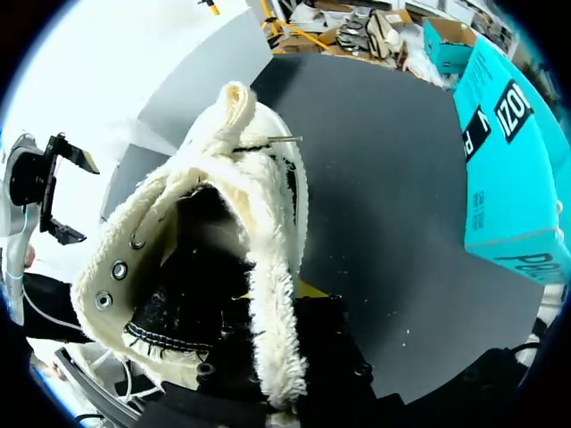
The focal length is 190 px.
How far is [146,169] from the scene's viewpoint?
12.78 inches

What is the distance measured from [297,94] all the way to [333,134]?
0.341ft

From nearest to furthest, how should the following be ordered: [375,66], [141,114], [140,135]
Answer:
[141,114] < [140,135] < [375,66]

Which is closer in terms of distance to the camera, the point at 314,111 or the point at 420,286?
the point at 420,286

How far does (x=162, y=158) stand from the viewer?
31.4cm

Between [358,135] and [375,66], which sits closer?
[358,135]

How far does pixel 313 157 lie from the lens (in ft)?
0.77

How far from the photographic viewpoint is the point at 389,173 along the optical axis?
206 mm

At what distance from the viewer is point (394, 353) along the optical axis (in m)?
0.15

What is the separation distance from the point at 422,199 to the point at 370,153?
0.09 metres

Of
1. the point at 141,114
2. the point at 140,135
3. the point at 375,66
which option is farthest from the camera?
the point at 375,66

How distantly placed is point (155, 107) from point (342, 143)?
0.24m

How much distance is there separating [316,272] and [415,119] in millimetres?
262

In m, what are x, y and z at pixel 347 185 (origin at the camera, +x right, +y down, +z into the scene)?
(0.073, -0.032, 0.217)

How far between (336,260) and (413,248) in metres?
0.10

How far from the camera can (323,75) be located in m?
0.27

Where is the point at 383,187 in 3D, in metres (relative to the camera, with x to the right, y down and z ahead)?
(0.116, -0.029, 0.205)

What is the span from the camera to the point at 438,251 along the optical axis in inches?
6.72

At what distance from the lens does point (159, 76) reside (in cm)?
16.2

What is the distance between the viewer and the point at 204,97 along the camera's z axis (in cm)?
22.5

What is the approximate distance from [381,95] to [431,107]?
93 mm

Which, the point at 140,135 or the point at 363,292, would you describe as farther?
the point at 140,135

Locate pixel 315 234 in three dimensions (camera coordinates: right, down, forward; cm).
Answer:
(3.3, 2.6, 21.4)
